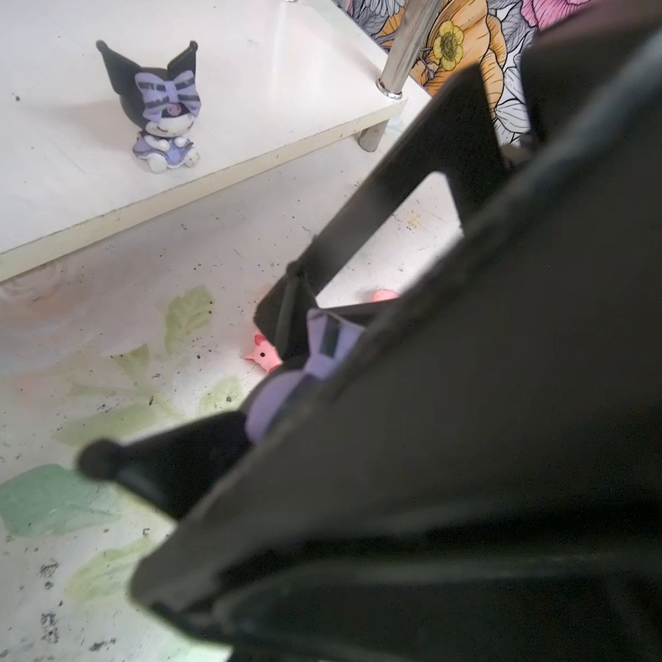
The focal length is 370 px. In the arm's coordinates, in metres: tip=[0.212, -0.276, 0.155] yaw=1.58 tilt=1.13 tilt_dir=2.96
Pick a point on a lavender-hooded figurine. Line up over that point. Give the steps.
Lavender-hooded figurine: pixel (159, 95)
Where the gripper would land: (268, 574)
Gap right in the picture ≈ -0.102 m
Gap up in the picture ≈ 0.184 m
Picture right, in the arm's axes = (cos(yaw), sin(yaw)) = (cos(1.58), sin(1.58)) = (-0.009, 1.000)
Picture up, in the arm's axes = (-sin(yaw), cos(yaw)) = (-1.000, -0.009)
Move = gap right × picture right + gap up × picture up = -0.102 × (-0.009, 1.000) + 0.184 × (-1.000, -0.009) = (-0.183, -0.104) m
New position = tip + move = (0.212, -0.276) + (-0.183, -0.104) = (0.029, -0.380) m
Distance to move = √((-0.183)² + (-0.104)²) = 0.210 m
Already lined up (within 0.02 m)? 0.210 ≥ 0.02, so no
